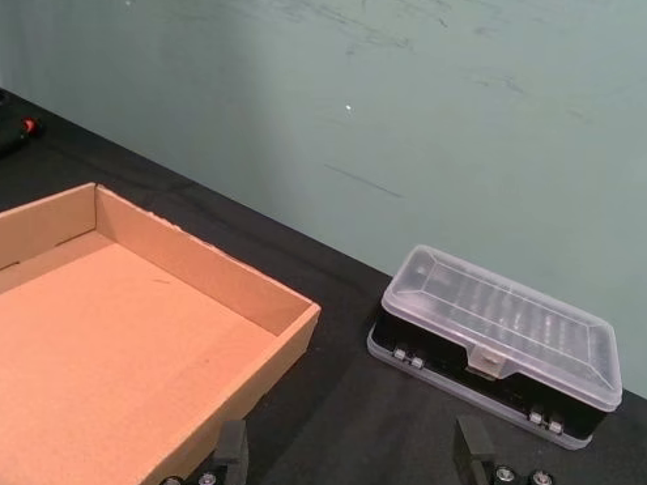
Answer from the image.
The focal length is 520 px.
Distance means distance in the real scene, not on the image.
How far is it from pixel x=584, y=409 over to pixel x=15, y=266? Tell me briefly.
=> Best guess: 37.9 centimeters.
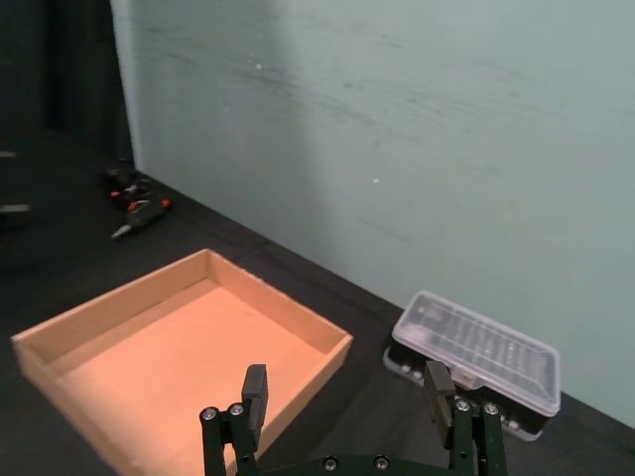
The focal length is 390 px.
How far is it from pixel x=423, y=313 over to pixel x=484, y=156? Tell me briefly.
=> Best guess: 34.2 centimeters.
